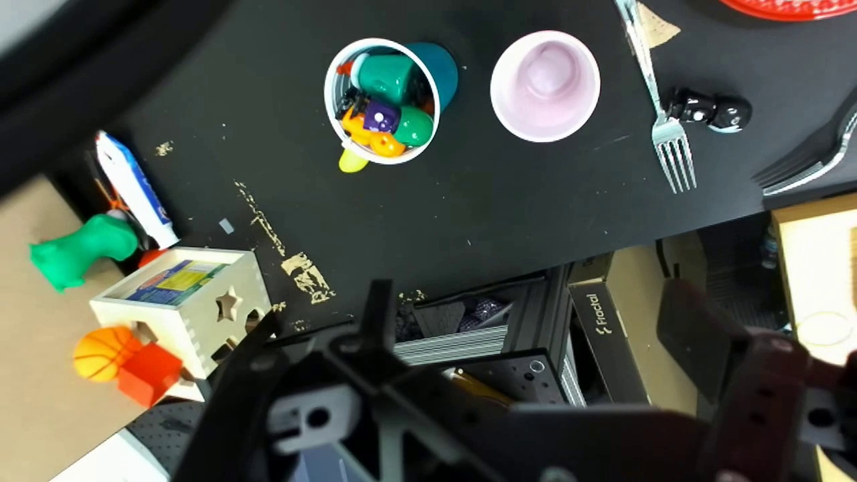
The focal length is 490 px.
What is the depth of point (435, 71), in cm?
41.3
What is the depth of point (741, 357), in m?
0.12
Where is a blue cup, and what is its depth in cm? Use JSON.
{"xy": [430, 52], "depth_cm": 43.2}
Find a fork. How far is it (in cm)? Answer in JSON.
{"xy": [671, 144], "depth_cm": 44.1}
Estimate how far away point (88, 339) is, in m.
0.59
